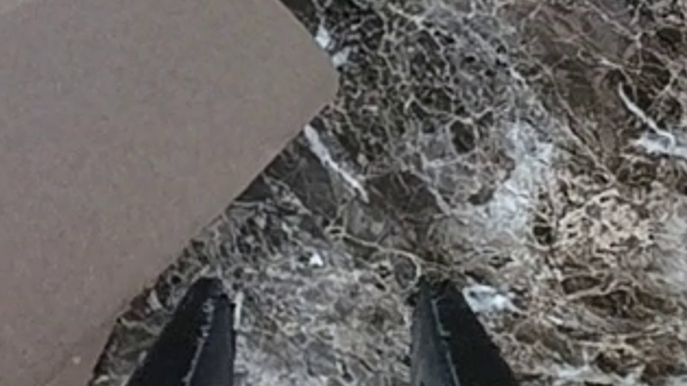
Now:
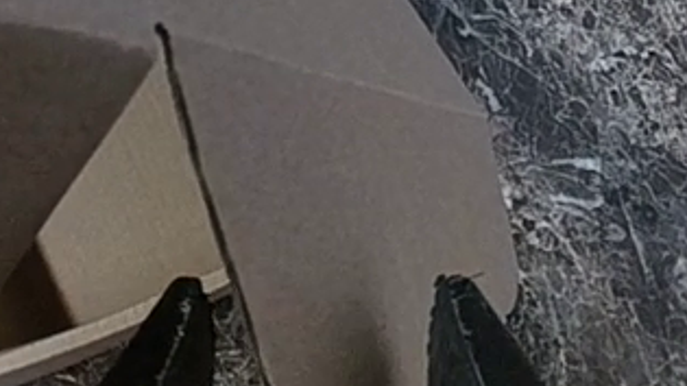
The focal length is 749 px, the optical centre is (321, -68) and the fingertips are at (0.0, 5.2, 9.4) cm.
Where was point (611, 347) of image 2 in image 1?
[565, 31]
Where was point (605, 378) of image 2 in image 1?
[578, 66]
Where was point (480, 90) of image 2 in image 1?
out of view
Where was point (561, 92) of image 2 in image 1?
out of view
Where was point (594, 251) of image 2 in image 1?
out of view
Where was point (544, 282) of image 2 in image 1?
[446, 11]
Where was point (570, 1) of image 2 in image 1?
out of view
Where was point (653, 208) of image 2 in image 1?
out of view
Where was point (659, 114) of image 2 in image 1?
out of view
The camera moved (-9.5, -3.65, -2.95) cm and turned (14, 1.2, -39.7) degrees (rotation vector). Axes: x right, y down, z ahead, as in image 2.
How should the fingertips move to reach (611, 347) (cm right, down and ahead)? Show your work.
In image 1: (565, 31)
Lens distortion: too large to triangulate
Estimated depth ~ 24.5 cm
Right of the camera ~ 11.3 cm
Down from the camera ~ 16.2 cm
Offset = (right, down, depth) - fingertips = (11.3, 16.2, 24.5) - (0.0, 5.2, 9.4) = (11.3, 11.0, 15.1) cm
If I closed now, would that point be between the fingertips? no
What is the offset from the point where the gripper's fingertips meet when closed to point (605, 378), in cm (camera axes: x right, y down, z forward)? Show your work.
In image 1: (578, 66)
Lens distortion: too large to triangulate
Estimated depth ~ 23.7 cm
Right of the camera ~ 10.8 cm
Down from the camera ~ 17.1 cm
Offset = (right, down, depth) - fingertips = (10.8, 17.1, 23.7) - (0.0, 5.2, 9.4) = (10.8, 11.9, 14.3) cm
If I closed now, would that point be between the fingertips? no
